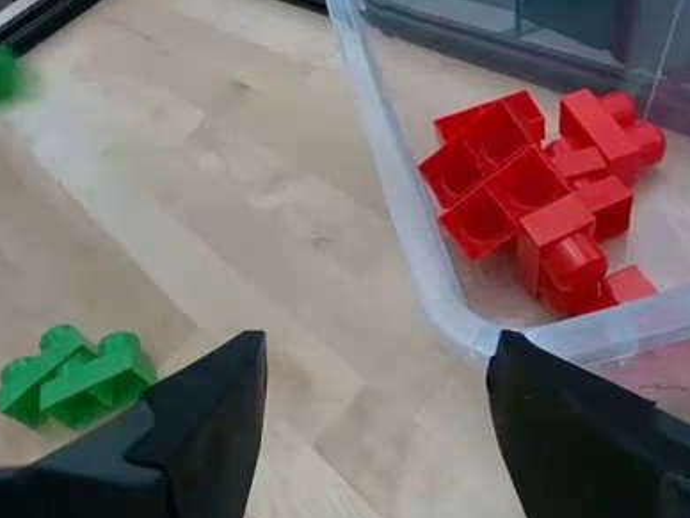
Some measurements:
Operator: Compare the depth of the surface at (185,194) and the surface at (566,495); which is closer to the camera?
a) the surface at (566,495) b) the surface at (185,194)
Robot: a
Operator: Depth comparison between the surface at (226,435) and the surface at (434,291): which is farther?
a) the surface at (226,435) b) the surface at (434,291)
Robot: b
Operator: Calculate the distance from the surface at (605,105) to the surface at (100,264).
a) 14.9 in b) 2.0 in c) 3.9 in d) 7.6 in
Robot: a
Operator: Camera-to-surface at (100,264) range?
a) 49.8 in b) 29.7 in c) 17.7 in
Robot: c
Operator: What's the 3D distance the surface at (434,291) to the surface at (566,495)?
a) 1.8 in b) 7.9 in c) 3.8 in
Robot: c
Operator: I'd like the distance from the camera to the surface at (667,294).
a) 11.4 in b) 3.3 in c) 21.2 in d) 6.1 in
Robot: d
